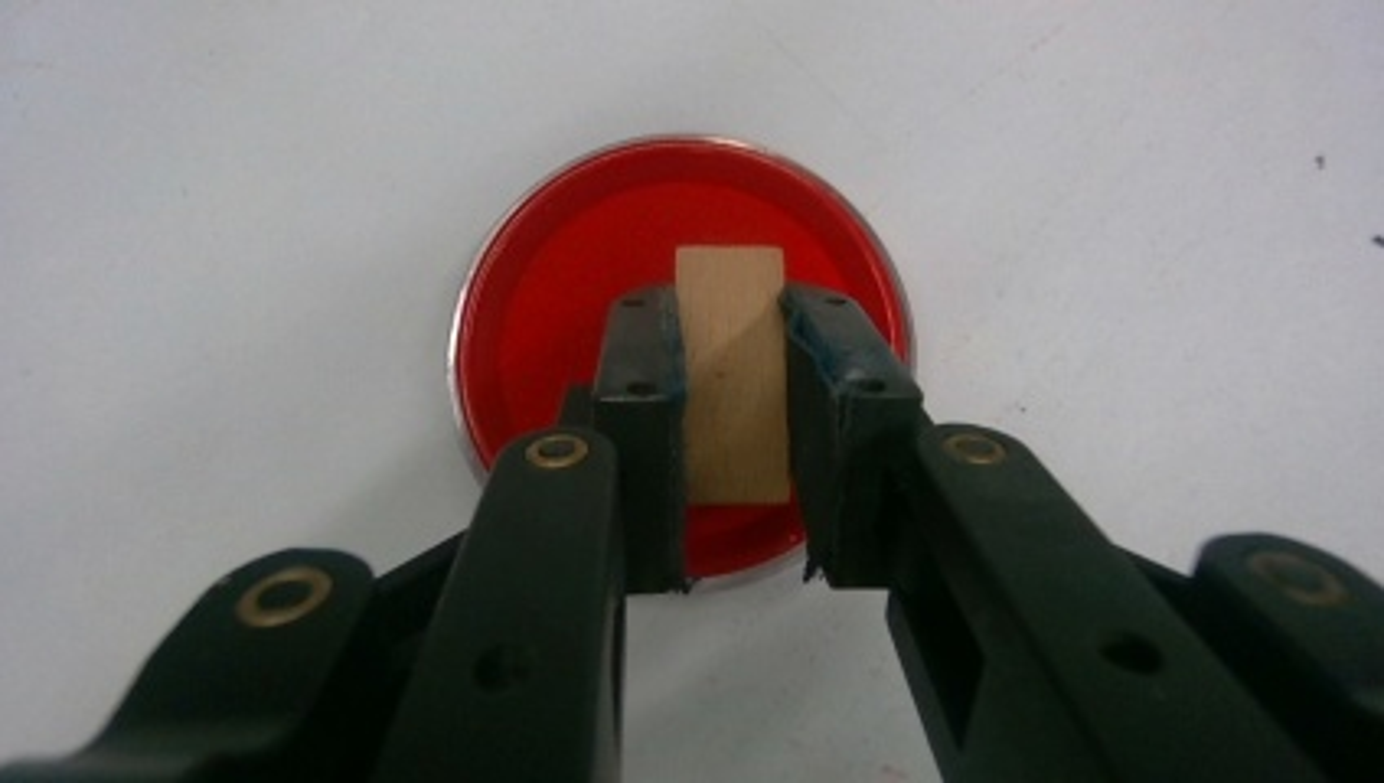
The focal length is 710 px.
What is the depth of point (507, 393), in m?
0.122
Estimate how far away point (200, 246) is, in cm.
14.0
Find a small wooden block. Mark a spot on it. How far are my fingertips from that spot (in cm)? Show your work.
Where the fingertips would meet: at (723, 361), depth: about 10.8 cm
Small wooden block: at (729, 275), depth: about 10.1 cm
Forward = object depth - fingertip depth = 10.1 - 10.8 = -0.7 cm
Right of the fingertips: about 0.1 cm
Down from the fingertips: about -1.2 cm
Distance = sqrt(forward^2 + right^2 + down^2) = sqrt((-0.7)^2 + 0.1^2 + (-1.2)^2) = 1.4 cm
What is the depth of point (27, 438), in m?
0.136
